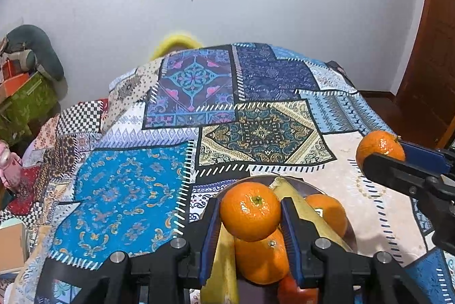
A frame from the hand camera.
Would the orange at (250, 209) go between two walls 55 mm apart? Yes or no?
Yes.
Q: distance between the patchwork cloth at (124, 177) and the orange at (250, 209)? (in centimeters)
It comes to 29.1 cm.
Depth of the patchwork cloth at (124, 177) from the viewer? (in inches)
Depth: 11.8 in.
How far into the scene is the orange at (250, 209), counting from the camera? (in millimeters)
Depth: 104 mm.
